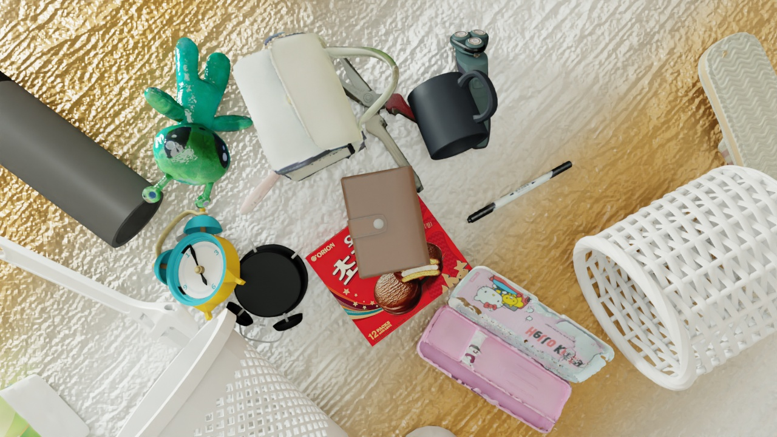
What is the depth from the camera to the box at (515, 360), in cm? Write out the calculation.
Edges: (455, 288), (593, 375)
Real size parallel to the image plane ≈ 20.0 cm
Size in the image = √((593 − 455)² + (375 − 288)²) = 163 px
Focal length ≈ 560 px
Depth = focal length × real size / size in the image = 560 × 20.0 / 163 = 68.7 cm
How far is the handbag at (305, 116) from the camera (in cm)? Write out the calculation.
Edges: (233, 75), (398, 75)
Real size parallel to the image plane ≈ 18.8 cm
Size in the image = 398 − 233 = 165 px
Depth = focal length × real size / size in the image = 560 × 18.8 / 165 = 63.8 cm
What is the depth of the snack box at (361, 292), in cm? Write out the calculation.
Edges: (338, 302), (441, 226)
Real size parallel to the image plane ≈ 15.7 cm
Size in the image = √((441 − 338)² + (302 − 226)²) = 128 px
Depth = focal length × real size / size in the image = 560 × 15.7 / 128 = 68.7 cm
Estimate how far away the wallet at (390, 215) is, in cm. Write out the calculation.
Edges: (376, 171), (394, 272)
Real size parallel to the image plane ≈ 12.0 cm
Size in the image = √((394 − 376)² + (272 − 171)²) = 103 px
Depth = focal length × real size / size in the image = 560 × 12.0 / 103 = 65.2 cm
